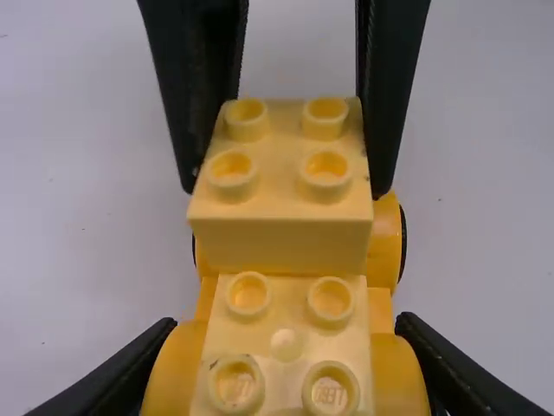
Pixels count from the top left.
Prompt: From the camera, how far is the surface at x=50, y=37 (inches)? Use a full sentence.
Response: From where the picture was taken, the surface at x=50, y=37 is about 8.9 inches away.

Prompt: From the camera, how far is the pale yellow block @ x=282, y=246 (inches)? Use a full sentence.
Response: From where the picture was taken, the pale yellow block @ x=282, y=246 is about 2.7 inches away.

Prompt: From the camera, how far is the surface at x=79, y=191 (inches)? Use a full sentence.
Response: From where the picture was taken, the surface at x=79, y=191 is about 5.6 inches away.

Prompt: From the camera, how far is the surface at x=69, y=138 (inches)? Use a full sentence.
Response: From where the picture was taken, the surface at x=69, y=138 is about 6.4 inches away.

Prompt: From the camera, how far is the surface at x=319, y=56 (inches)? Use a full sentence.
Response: From where the picture was taken, the surface at x=319, y=56 is about 8.0 inches away.

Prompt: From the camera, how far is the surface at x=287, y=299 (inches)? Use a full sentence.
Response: From where the picture was taken, the surface at x=287, y=299 is about 2.8 inches away.

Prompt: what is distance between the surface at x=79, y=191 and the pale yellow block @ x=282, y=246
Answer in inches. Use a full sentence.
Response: A straight line from the surface at x=79, y=191 to the pale yellow block @ x=282, y=246 would be 4.5 inches long.

